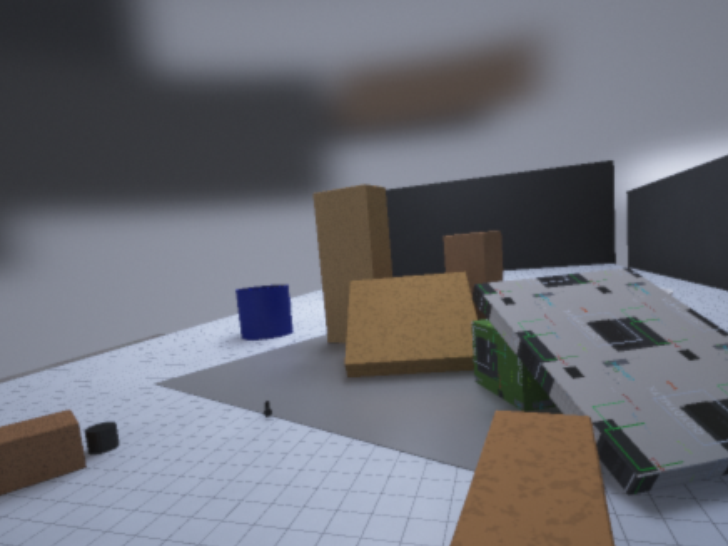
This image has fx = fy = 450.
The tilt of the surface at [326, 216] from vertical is 0 deg.
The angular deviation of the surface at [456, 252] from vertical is 0 deg.
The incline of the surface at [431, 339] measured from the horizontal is 34 deg.
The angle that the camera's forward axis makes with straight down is 87 deg.
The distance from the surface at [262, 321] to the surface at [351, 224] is 22 centimetres.
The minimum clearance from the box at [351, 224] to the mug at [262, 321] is 11 centimetres.
